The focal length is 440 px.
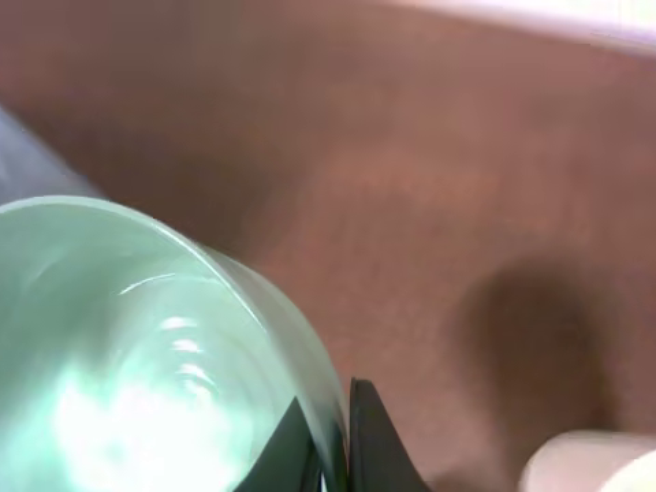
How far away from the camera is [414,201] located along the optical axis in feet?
0.90

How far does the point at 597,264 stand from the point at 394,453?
247 millimetres

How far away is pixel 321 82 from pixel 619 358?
0.806 ft

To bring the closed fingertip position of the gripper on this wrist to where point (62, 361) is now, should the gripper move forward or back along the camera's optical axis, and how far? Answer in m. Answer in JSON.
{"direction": "forward", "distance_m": 0.052}

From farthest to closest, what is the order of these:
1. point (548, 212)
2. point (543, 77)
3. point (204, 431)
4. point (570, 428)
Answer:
point (543, 77) > point (548, 212) > point (570, 428) > point (204, 431)

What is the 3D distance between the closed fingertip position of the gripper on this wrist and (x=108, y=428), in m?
0.09

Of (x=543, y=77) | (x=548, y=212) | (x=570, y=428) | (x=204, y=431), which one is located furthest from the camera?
(x=543, y=77)

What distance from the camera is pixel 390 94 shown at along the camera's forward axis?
29.3 centimetres

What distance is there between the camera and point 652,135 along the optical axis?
0.919 ft

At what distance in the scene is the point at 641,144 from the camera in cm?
27.9

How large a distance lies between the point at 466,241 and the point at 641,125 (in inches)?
5.50

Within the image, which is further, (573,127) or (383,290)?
(573,127)

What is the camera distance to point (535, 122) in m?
0.28

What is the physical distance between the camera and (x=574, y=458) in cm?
19.7

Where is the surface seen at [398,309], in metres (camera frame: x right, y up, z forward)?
(0.041, -0.037, 0.258)

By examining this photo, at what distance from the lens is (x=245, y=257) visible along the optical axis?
0.27 meters

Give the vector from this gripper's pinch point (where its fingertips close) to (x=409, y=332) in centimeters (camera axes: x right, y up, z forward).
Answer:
(4.8, -1.5, 16.0)

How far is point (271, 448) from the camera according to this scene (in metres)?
0.07

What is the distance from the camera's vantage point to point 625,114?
28.4cm

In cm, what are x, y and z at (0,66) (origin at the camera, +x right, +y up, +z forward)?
(-23.3, 12.8, 31.0)

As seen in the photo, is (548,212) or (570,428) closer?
(570,428)

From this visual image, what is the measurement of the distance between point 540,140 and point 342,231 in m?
0.14

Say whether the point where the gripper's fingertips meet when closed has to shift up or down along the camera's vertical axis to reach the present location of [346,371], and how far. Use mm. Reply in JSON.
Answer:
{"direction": "down", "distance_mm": 36}

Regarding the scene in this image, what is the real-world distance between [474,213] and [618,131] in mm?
110

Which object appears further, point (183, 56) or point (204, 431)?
point (183, 56)

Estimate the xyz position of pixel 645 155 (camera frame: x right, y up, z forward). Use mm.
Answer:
(199, 57, 277)

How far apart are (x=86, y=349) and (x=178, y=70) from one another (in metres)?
0.22
